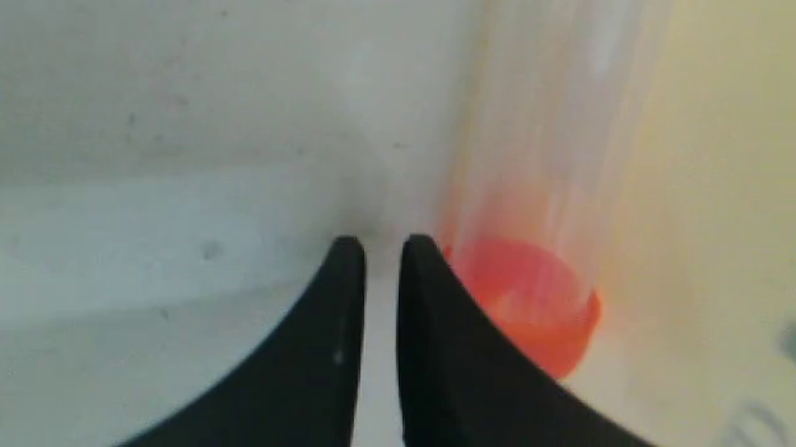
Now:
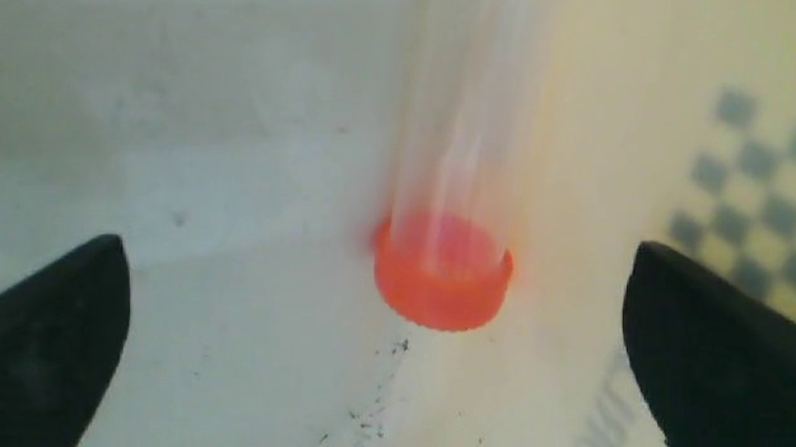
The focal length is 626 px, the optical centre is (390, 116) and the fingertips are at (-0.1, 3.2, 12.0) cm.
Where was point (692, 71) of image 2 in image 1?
out of view
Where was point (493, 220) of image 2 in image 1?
[575, 254]
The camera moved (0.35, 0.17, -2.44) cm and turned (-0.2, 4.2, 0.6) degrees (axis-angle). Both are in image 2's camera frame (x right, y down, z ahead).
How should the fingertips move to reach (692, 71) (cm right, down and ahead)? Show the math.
In image 1: out of view, so can't triangulate
Estimated depth ≈ 11.0 cm
Right of the camera = (x - centre x) * depth / focal length = (692 - 390) * 11.0 / 626 = 5.3 cm
Down from the camera = (y - centre y) * depth / focal length = (71 - 116) * 11.0 / 626 = -0.8 cm
Offset = (right, down, depth) - fingertips = (5.3, -0.8, 11.0) - (-0.1, 3.2, 12.0) = (5.4, -4.0, -1.0) cm
If I closed now, would that point be between the fingertips? no
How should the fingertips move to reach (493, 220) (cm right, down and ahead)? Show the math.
In image 1: (575, 254)
Lens distortion: small
With the camera's turn undone = (575, 254) rotated by (0.2, -4.2, -0.6) degrees = (527, 247)
Shift in x = 527 - 493 = 34 px
Pixels from centre = 527 - 390 = 137 px
Depth = (focal length * move right - pixels from centre * move ahead) / shift = (626 * 0.35 - 137 * (-2.44)) / 34 = (219.1 - (-334.28)) / 34 = 553.38 / 34 = 16.3 cm
Right of the camera = (x - centre x) * depth / focal length = (493 - 390) * 16.3 / 626 = 2.7 cm
Down from the camera = (y - centre y) * depth / focal length = (220 - 116) * 16.3 / 626 = 2.7 cm
Offset = (right, down, depth) - fingertips = (2.7, 2.7, 16.3) - (-0.1, 3.2, 12.0) = (2.8, -0.5, 4.3) cm
If I closed now, would that point be between the fingertips? no
